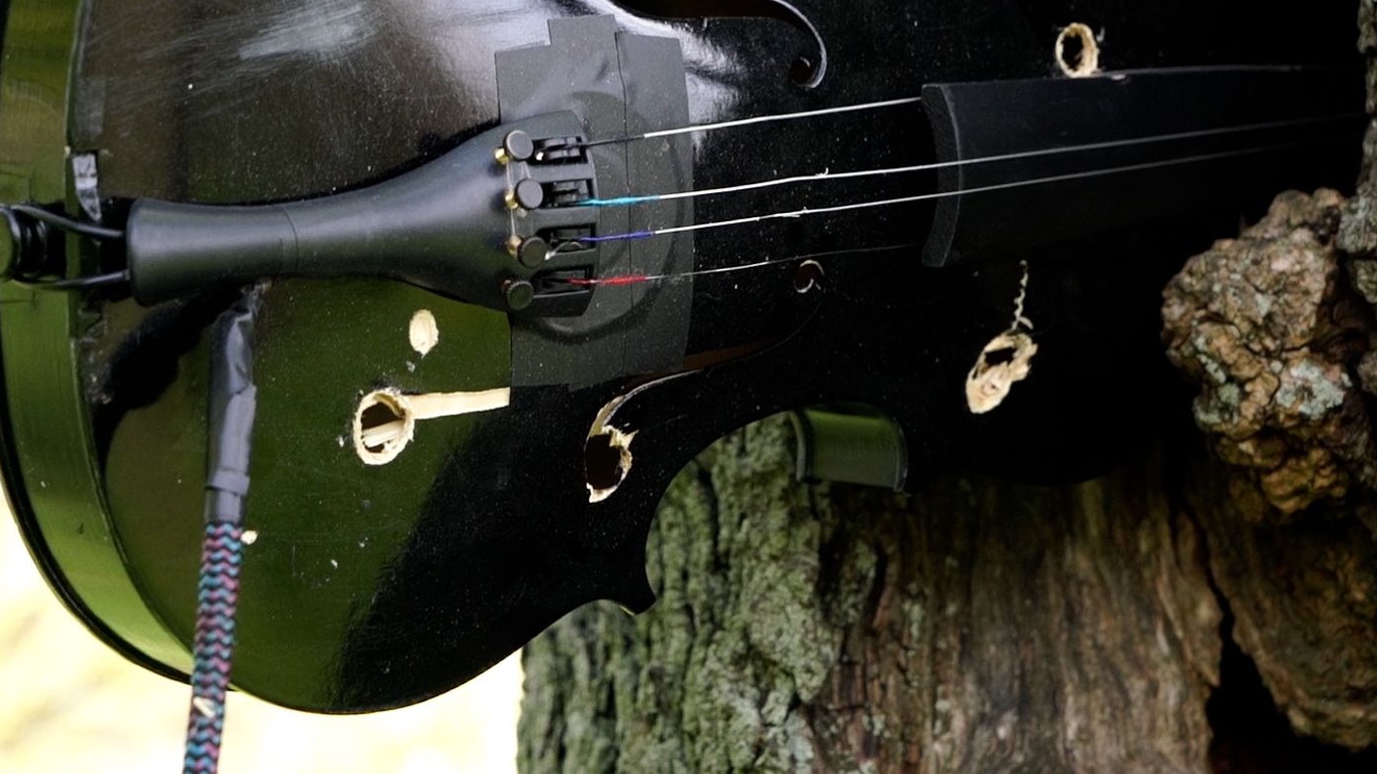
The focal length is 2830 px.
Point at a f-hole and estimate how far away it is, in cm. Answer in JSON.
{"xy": [678, 1], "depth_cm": 64.5}
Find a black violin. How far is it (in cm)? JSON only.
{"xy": [566, 176], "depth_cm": 60.6}
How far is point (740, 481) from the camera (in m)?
0.77
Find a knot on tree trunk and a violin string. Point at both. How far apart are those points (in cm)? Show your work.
Knot on tree trunk: pixel (1279, 354), depth ≈ 70.9 cm
Violin string: pixel (968, 160), depth ≈ 68.4 cm
Gap across the image ≈ 9.4 cm
Depth gap = 70.9 − 68.4 = 2.5 cm
Straight-line distance = √(gap across the image² + depth gap²) = √(9.4² + 2.5²) = 9.7 cm
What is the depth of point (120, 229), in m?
0.55
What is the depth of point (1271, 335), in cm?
70.8
